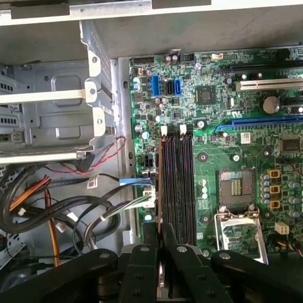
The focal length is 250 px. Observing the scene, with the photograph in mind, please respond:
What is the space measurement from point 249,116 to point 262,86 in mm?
36

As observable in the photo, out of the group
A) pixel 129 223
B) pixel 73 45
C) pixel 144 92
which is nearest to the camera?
pixel 73 45

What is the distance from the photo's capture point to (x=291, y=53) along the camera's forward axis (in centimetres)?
29.1

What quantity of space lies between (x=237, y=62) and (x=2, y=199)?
275 mm

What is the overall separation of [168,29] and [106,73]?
0.07m

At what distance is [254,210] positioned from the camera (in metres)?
0.30

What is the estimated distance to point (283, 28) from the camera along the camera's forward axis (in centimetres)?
24.2

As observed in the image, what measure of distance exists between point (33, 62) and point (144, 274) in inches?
10.96

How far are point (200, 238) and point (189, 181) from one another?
0.07m

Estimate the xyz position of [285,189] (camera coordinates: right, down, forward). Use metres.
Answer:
(0.162, 0.045, 0.306)

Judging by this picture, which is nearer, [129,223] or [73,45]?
[73,45]

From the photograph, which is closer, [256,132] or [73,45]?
[73,45]

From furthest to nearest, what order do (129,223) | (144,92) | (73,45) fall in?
1. (129,223)
2. (144,92)
3. (73,45)

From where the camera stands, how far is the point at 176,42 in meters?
0.25

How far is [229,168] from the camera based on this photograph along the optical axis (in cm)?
30.1

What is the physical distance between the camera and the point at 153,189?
284mm

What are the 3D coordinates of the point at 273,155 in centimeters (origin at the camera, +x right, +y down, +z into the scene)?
(14.5, 0.5, 30.2)

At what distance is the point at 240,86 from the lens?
0.918 feet

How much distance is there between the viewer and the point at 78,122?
0.30 metres

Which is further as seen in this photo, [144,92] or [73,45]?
[144,92]

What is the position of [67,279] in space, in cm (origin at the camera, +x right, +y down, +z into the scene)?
(-3.0, 4.5, 8.5)

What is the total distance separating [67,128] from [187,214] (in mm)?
179

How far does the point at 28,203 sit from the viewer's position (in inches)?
11.15
